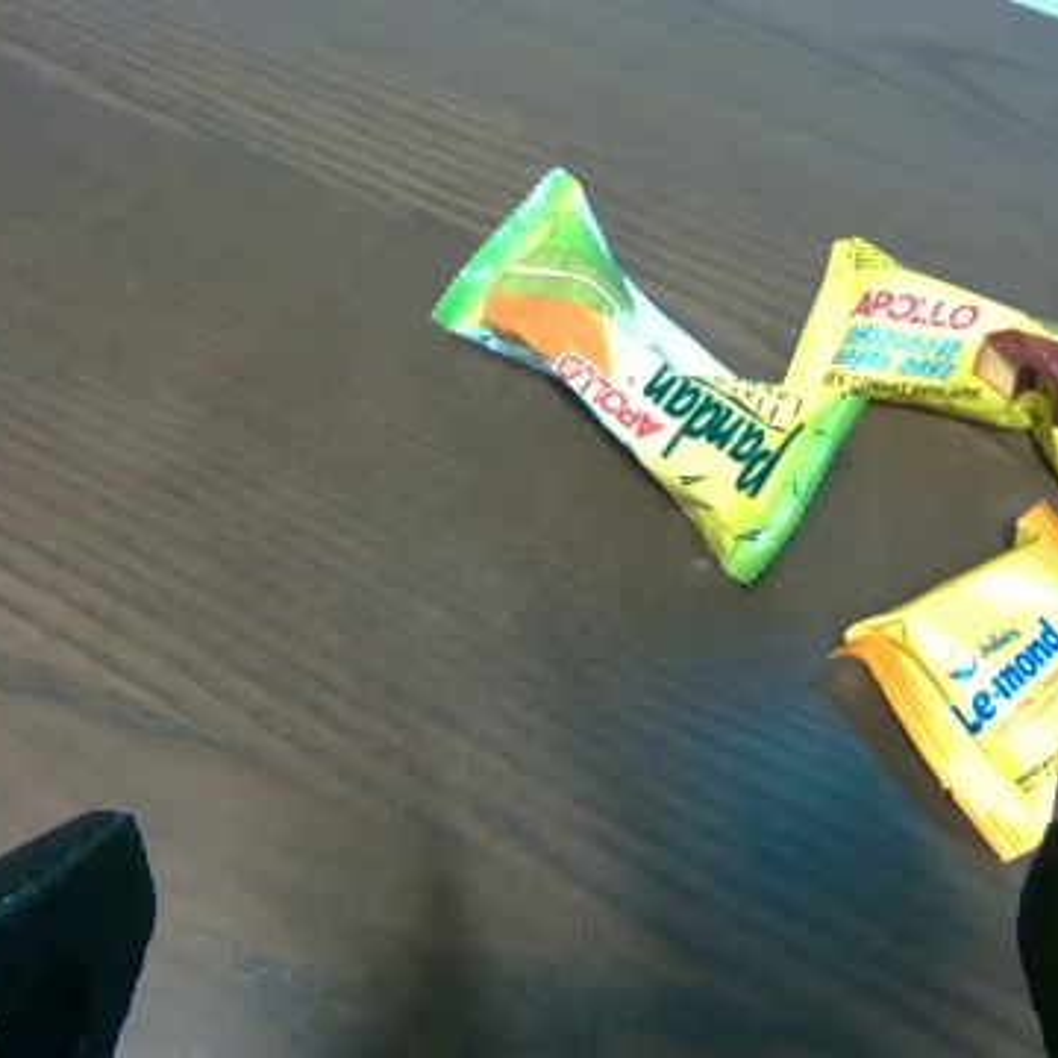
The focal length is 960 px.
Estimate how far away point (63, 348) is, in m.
0.26
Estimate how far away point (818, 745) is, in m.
0.23
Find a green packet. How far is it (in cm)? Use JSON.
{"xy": [733, 439], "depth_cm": 24.0}
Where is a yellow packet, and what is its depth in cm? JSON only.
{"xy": [1021, 665], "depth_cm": 21.8}
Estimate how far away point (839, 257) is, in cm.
30.1
